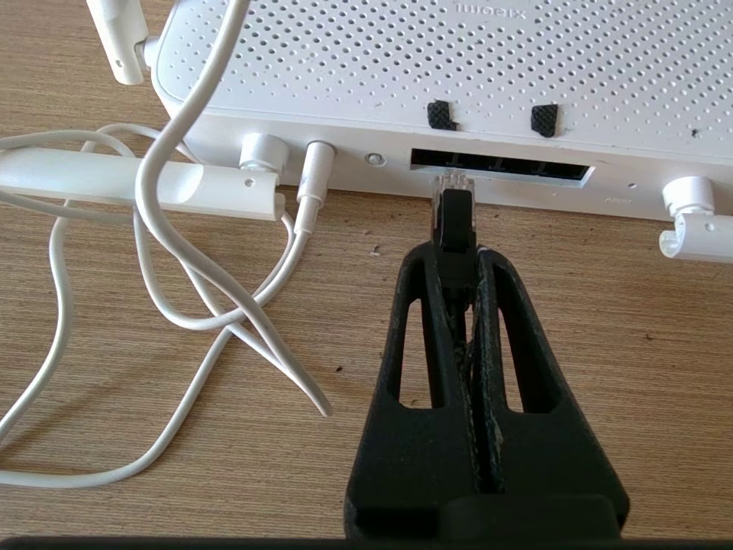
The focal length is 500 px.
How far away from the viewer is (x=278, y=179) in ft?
0.46

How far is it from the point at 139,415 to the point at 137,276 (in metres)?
0.04

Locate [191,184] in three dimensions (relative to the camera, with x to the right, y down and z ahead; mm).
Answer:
(-48, -25, 143)

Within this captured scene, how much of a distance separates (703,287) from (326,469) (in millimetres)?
132

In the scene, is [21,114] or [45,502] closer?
[45,502]

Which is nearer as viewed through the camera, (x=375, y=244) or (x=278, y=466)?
(x=278, y=466)

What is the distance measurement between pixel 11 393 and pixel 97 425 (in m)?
0.03

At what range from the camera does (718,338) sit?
0.482 ft

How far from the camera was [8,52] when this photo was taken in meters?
0.20

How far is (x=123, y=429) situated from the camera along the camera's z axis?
141mm

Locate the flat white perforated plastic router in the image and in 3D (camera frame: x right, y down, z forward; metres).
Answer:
[481, 77], at (0.033, -0.057, 0.141)

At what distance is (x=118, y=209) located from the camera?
6.61 inches

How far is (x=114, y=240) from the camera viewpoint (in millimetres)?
166

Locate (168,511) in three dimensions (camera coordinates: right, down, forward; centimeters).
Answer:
(-5.1, 6.1, 13.2)

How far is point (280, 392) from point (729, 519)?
0.13 metres

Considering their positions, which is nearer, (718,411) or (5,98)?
(718,411)

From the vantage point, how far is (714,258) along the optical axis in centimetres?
13.3

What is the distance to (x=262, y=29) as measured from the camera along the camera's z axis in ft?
0.50
